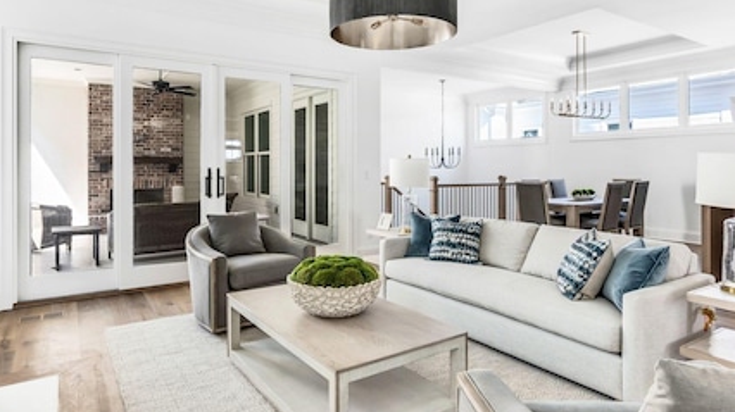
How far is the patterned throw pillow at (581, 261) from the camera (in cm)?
281.1
